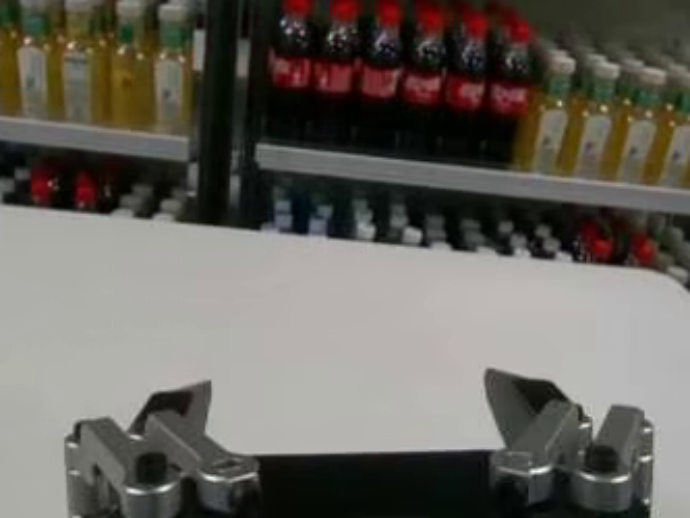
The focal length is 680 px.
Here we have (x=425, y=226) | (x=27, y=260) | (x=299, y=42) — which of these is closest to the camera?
(x=27, y=260)

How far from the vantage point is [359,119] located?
111.2 cm

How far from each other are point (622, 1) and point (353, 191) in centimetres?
65.4

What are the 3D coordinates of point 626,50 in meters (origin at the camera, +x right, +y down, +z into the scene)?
(0.520, -0.385, 1.243)

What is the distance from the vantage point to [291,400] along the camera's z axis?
0.41 metres

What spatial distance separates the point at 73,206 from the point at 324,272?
760 mm

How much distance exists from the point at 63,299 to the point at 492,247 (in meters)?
0.89

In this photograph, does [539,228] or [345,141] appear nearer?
[345,141]

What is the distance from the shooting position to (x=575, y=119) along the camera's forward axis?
1109 millimetres

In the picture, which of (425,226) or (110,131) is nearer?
(110,131)

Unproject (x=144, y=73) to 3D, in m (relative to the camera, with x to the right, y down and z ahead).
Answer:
(-0.321, -0.297, 1.071)

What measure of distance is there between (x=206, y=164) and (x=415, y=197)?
47.8 centimetres

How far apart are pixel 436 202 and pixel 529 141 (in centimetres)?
27.7

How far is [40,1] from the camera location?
3.362 feet

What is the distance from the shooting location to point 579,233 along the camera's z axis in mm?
1279

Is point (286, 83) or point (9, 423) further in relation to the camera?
point (286, 83)

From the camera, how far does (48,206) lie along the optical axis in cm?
112.8

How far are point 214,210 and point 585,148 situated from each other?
61.6cm

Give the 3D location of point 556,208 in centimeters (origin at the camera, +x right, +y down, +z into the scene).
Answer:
(42.4, -10.3, 136.2)

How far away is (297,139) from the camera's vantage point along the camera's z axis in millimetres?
1107

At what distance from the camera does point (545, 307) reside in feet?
1.83

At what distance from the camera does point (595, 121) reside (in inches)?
43.40

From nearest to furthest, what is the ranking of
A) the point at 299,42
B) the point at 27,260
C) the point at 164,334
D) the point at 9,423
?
the point at 9,423 → the point at 164,334 → the point at 27,260 → the point at 299,42
